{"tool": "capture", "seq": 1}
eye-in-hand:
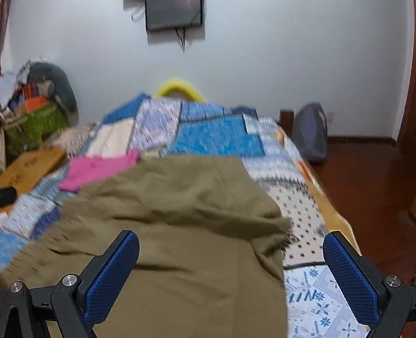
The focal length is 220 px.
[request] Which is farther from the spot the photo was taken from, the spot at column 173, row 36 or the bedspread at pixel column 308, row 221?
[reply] the spot at column 173, row 36
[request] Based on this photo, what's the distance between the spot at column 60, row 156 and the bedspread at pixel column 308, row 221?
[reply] 95.1 centimeters
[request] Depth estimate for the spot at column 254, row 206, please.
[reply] 32.6 centimeters
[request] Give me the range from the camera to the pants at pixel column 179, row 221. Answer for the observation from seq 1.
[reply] 31.3 centimeters
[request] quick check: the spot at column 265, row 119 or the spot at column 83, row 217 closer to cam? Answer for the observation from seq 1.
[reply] the spot at column 83, row 217
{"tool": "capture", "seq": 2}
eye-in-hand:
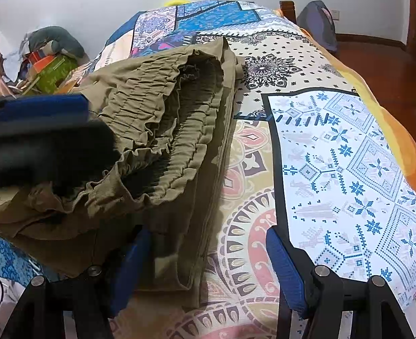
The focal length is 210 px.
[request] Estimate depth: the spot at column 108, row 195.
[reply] 7.8 centimeters
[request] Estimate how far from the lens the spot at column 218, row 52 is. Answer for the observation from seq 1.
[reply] 143.1 centimeters
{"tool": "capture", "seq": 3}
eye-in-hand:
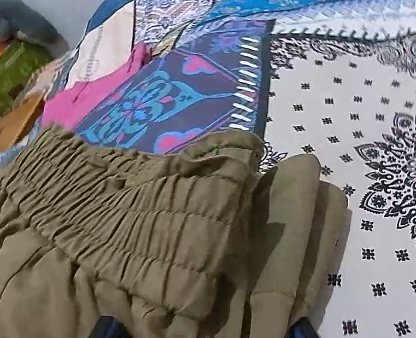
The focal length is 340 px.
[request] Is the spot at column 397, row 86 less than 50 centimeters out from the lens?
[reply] yes
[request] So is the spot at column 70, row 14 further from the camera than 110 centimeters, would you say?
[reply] yes
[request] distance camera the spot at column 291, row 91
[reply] 23.1 centimeters
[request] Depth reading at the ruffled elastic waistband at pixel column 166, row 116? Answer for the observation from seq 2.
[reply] 13.5 centimeters
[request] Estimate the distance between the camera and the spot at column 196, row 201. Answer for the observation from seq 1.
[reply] 32.1 centimeters
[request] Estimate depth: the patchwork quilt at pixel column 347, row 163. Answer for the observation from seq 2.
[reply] 14.6 centimeters
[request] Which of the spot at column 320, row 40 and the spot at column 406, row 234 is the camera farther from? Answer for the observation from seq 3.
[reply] the spot at column 320, row 40
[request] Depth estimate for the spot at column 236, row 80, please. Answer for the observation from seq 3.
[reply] 25.2 centimeters
